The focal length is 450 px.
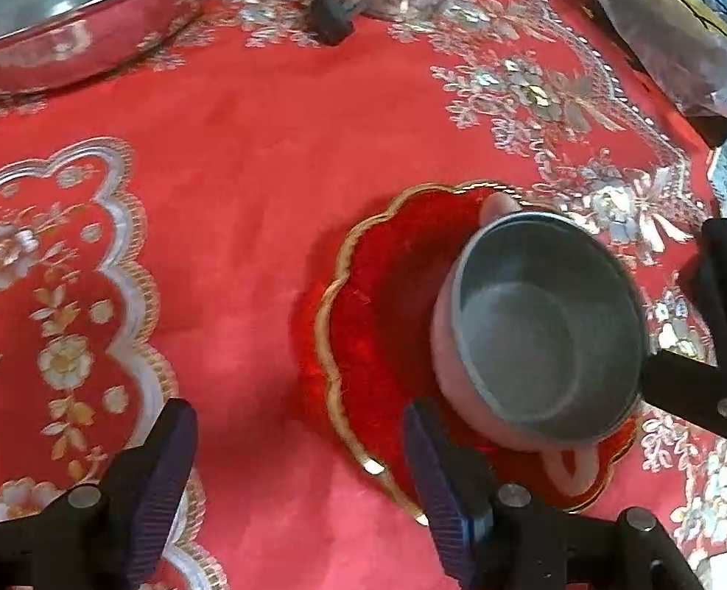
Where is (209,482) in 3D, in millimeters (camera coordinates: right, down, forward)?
(-62, 79, 170)

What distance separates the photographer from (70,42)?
190mm

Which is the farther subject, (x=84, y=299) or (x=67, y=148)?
(x=67, y=148)

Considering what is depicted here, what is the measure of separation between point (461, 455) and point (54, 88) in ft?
1.02

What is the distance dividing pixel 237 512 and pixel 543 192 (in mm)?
243

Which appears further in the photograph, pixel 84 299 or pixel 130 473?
pixel 84 299

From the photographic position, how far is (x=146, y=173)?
22.3cm

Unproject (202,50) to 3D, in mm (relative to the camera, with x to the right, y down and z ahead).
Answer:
(-108, -172, 270)

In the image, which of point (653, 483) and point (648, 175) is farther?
point (648, 175)

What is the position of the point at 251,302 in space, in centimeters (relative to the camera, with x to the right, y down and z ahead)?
(-5.1, 0.4, 20.4)

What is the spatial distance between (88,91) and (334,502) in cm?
29.0

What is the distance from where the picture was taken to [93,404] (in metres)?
0.17

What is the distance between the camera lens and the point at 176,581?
0.491 feet

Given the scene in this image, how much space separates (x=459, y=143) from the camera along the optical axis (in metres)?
0.27

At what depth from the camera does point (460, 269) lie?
170mm

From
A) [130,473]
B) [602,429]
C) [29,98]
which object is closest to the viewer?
[130,473]

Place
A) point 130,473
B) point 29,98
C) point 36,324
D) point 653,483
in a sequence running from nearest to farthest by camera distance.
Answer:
1. point 130,473
2. point 36,324
3. point 653,483
4. point 29,98

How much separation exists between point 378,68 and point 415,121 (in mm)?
54

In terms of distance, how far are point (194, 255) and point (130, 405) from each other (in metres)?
0.08

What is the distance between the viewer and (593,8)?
411 mm

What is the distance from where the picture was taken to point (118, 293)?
0.636ft

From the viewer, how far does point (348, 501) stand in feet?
0.58

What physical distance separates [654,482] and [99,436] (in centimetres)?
28.7
